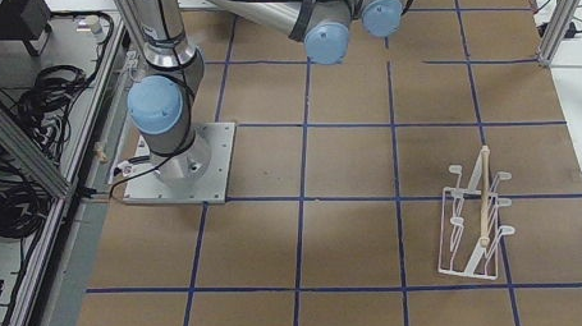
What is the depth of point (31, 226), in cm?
187.2
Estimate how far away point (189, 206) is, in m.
1.17
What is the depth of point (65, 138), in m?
2.11
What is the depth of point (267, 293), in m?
1.06
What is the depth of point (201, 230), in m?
1.14
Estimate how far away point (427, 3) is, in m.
1.56
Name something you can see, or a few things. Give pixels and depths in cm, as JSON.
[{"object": "white wire cup rack", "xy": [468, 214], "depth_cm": 115.2}, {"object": "black cable bundle", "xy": [42, 109], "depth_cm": 215.7}]
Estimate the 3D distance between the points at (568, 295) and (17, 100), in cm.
243.2
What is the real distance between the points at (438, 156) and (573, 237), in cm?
38.3
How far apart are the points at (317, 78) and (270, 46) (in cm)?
19.9
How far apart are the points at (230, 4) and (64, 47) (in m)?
2.14
